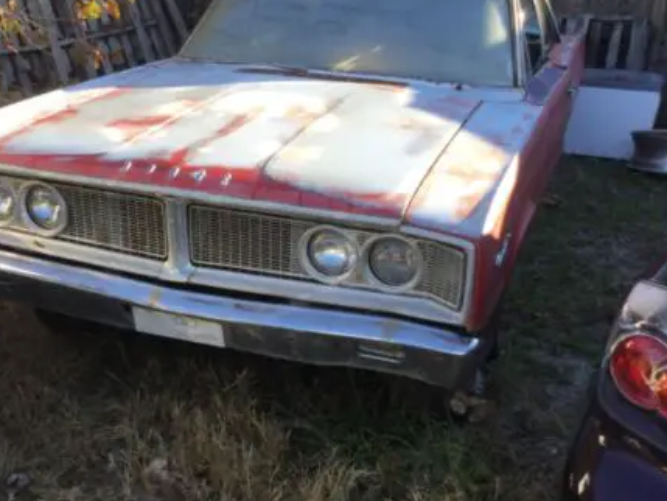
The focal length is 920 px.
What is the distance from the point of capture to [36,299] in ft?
10.1

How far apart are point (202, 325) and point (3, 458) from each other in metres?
0.84

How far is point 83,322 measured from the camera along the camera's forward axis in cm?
374

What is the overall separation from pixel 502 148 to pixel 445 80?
87 centimetres

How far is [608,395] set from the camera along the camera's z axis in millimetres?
1945

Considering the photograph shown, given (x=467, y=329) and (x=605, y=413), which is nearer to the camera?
(x=605, y=413)

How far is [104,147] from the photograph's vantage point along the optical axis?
302 centimetres

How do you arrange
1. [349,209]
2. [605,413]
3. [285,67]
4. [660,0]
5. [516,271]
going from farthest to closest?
[660,0], [516,271], [285,67], [349,209], [605,413]

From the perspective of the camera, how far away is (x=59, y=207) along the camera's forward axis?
3.08 meters

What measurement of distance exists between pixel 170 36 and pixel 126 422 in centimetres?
557

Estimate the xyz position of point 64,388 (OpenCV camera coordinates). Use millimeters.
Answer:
(-1038, 531, 3493)

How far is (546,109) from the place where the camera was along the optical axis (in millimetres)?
3968

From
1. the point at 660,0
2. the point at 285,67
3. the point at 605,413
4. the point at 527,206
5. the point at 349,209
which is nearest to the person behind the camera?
the point at 605,413

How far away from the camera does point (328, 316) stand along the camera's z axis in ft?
9.24

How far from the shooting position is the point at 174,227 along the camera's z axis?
115 inches

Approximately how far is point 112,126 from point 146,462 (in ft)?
3.86

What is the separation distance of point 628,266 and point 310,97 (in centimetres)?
239

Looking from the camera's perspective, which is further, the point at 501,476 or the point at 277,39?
the point at 277,39

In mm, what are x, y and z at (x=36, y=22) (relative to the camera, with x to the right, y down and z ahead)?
(-2083, -1599, 6409)

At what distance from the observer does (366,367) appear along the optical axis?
9.19 ft

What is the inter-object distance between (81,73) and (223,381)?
4.19m

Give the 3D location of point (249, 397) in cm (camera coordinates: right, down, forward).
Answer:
(-31, 54, 339)

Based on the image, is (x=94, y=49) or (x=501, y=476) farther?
(x=94, y=49)
